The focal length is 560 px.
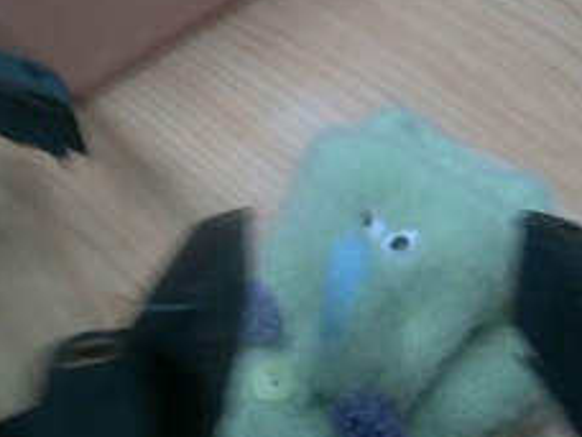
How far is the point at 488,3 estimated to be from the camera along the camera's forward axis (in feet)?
0.80

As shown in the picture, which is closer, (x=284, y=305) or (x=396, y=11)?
(x=284, y=305)

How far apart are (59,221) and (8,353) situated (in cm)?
5.0

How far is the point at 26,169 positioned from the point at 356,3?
0.16 m

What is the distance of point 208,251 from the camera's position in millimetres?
84

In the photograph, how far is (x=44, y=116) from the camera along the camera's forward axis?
5.77 inches

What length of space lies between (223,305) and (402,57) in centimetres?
18.4

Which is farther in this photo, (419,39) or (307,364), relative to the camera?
(419,39)

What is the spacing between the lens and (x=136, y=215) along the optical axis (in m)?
0.20

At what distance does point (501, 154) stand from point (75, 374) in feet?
0.57

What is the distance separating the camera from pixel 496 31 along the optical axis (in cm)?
23.4

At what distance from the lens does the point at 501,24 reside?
0.24 metres

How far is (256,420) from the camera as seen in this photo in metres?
0.11

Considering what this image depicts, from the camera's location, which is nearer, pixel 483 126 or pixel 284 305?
pixel 284 305

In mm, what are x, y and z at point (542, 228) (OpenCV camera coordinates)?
(39, 2, 83)

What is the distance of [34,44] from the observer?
0.21m

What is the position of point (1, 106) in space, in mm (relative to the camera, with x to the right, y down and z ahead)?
(-75, -29, 149)

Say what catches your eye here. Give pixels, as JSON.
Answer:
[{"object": "green fuzzy glove", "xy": [389, 307]}]
